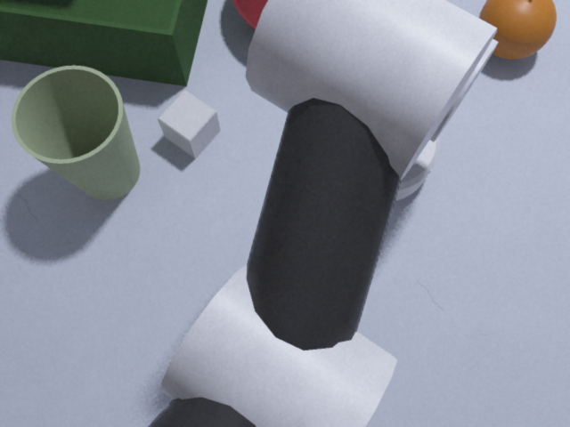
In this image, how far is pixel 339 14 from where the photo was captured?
8.16 inches

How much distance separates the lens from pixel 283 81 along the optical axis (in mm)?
225

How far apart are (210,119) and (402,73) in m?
0.28

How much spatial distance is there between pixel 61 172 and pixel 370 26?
273mm

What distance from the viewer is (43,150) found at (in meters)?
0.42

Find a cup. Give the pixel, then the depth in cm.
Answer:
[77,127], 45.5 cm

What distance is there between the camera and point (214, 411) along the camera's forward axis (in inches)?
8.77

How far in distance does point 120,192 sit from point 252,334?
280 mm

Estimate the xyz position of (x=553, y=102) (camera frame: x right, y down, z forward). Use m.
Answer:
(0.244, -0.101, 0.512)

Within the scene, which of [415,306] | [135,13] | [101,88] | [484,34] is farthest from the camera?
[135,13]

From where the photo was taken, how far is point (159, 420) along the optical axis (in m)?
0.23

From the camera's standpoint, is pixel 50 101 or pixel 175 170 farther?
pixel 175 170

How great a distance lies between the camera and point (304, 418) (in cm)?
21.5

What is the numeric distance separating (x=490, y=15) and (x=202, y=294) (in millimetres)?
343

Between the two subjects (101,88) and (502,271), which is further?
(502,271)

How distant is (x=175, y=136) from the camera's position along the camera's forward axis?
47.3 centimetres

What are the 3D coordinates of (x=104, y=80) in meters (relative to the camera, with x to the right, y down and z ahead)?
(-0.128, -0.094, 0.399)

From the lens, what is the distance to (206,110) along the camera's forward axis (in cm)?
46.6
